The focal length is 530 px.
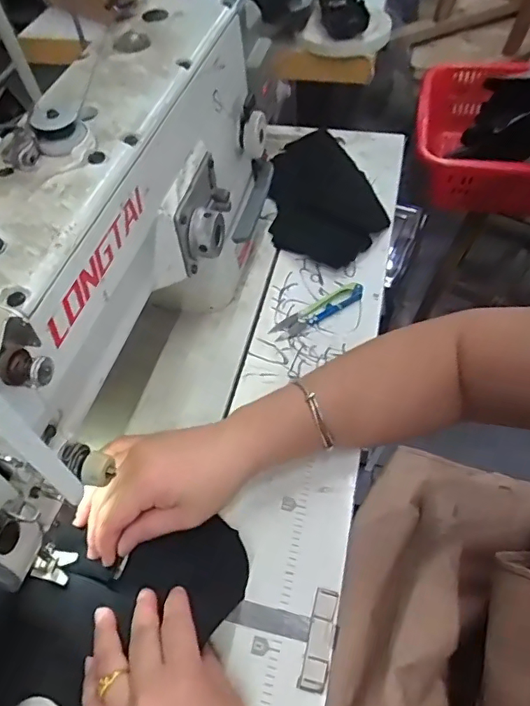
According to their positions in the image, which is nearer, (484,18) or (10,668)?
(10,668)

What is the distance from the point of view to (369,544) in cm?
54.6

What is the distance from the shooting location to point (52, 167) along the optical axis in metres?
0.290

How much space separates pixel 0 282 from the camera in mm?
241

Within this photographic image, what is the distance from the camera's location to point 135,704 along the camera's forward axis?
0.925 ft

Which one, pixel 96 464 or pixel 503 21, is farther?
pixel 503 21

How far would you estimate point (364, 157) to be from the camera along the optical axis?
25.82 inches

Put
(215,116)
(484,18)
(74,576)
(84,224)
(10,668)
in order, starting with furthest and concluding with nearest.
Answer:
(484,18), (215,116), (74,576), (10,668), (84,224)

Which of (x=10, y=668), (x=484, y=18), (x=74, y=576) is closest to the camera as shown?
(x=10, y=668)

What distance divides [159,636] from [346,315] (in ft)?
1.047

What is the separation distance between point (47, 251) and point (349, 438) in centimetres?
25.0

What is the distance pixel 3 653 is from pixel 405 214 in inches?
47.36

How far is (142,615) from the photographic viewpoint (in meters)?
0.337

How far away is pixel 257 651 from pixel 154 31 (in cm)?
44.2

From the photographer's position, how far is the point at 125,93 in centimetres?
33.5

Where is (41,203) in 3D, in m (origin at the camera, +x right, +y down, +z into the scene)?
(-0.116, -0.077, 0.273)

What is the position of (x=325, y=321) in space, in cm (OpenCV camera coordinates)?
(5.9, -3.1, 51.1)

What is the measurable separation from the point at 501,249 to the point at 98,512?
1.227 metres

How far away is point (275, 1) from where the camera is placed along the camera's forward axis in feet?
2.185

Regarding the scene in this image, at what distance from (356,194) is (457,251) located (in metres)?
0.676

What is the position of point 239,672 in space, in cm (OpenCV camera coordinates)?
(-1.7, 20.8, 34.2)

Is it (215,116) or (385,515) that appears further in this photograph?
(385,515)

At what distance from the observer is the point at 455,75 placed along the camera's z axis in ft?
3.229
